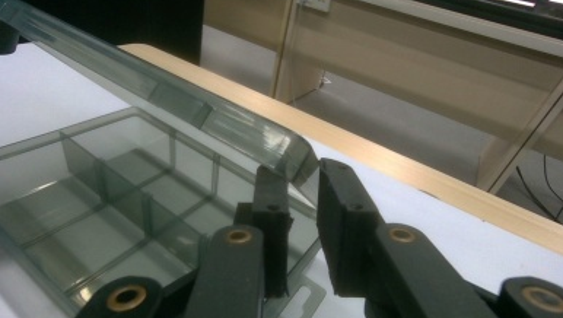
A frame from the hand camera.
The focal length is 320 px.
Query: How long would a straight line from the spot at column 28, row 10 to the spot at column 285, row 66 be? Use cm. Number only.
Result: 168.1
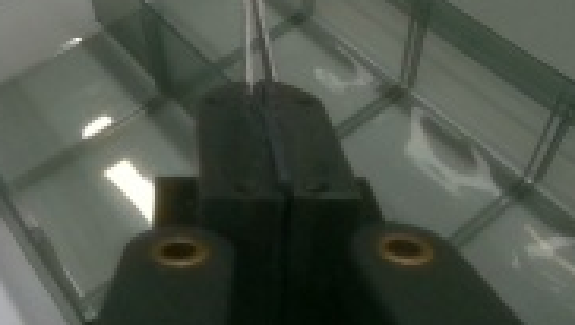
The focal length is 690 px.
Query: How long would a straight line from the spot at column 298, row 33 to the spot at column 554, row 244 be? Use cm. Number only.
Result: 10.7
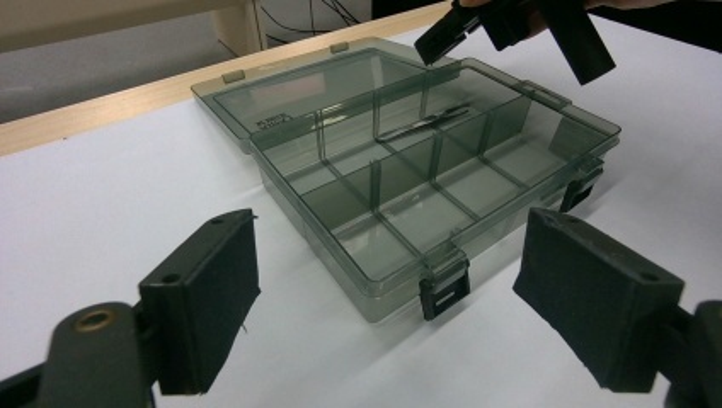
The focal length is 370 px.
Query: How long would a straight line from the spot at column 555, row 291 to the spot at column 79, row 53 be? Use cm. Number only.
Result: 246.0
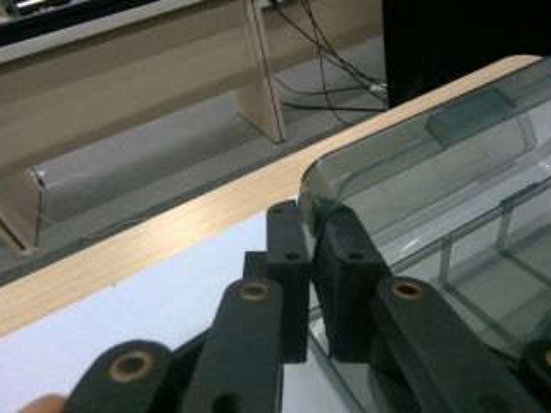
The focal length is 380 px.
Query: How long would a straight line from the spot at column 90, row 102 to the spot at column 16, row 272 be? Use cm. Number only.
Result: 71.3
